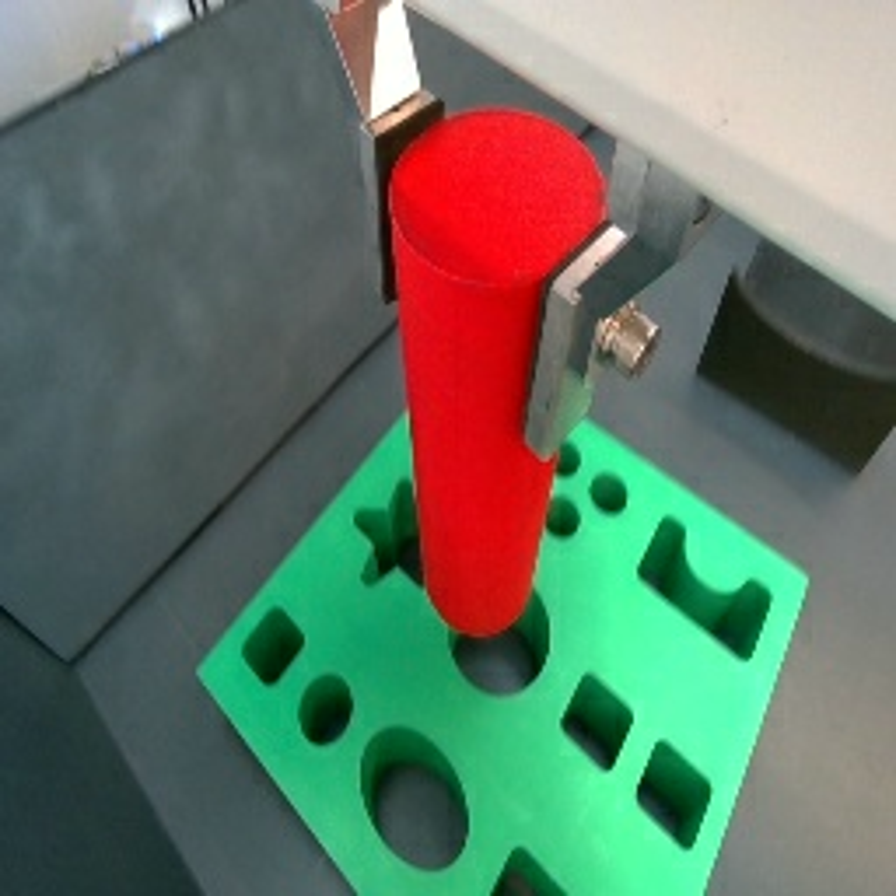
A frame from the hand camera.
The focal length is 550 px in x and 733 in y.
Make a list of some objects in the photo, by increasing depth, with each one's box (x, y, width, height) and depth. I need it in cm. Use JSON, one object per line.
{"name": "green shape sorting board", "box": [200, 420, 605, 476], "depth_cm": 28.1}
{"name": "black plastic part", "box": [700, 242, 196, 227], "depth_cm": 36.4}

